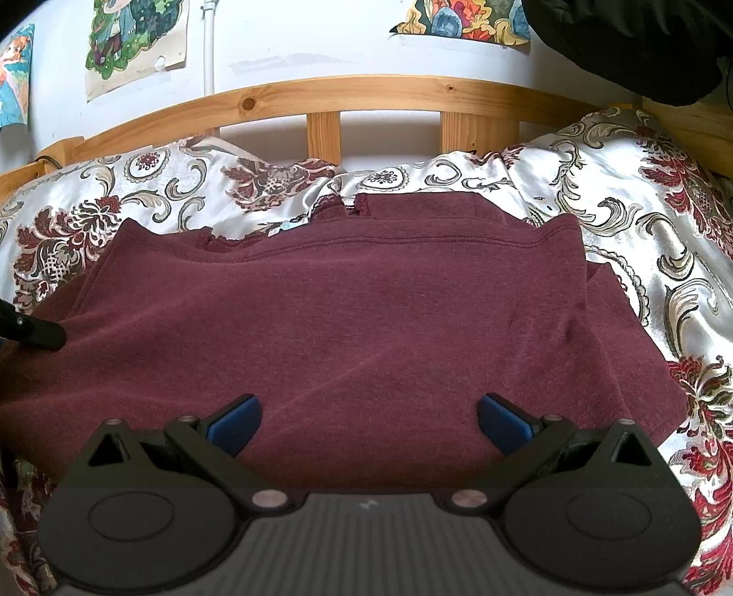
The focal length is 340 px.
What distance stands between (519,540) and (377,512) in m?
0.025

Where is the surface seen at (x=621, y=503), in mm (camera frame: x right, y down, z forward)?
(48, 35, 45)

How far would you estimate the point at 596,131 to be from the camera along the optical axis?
12.05 inches

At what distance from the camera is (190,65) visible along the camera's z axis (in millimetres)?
403

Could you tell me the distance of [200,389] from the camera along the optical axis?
5.65 inches

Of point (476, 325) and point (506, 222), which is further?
point (506, 222)

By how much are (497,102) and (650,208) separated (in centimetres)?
28.8

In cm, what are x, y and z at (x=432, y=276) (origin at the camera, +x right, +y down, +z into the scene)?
(3.8, -2.7, 21.1)

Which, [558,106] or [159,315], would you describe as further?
[558,106]

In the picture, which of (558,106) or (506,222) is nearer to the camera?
(506,222)

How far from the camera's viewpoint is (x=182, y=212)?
361 millimetres

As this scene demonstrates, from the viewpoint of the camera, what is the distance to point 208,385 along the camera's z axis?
5.71 inches

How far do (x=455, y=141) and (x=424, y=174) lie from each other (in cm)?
10.9

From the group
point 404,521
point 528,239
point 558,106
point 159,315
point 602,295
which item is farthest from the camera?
point 558,106

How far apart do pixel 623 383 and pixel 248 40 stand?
2.118ft

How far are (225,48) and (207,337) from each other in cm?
54.4

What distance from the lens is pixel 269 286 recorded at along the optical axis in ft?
0.667

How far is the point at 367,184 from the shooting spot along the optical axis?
1.219 ft

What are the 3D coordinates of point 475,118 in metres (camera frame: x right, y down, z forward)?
(0.149, -0.289, 0.412)

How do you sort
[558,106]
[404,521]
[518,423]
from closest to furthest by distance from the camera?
[404,521]
[518,423]
[558,106]

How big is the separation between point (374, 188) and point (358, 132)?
15.3 centimetres

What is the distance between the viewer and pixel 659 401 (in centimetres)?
12.3

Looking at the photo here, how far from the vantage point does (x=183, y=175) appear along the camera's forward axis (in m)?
0.379
